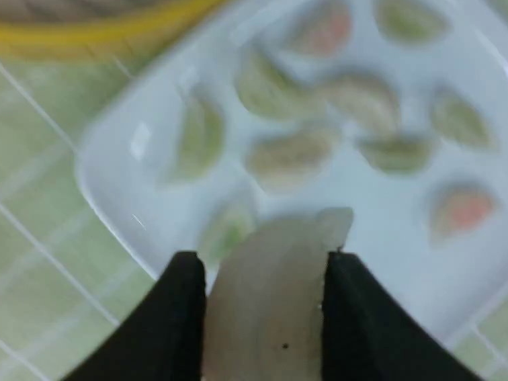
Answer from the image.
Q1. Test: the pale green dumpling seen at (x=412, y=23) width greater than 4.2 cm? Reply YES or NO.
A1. NO

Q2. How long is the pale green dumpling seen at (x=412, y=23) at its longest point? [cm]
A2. Looks like 4.2 cm.

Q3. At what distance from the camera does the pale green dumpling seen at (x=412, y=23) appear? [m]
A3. The camera is 0.344 m from the pale green dumpling seen at (x=412, y=23).

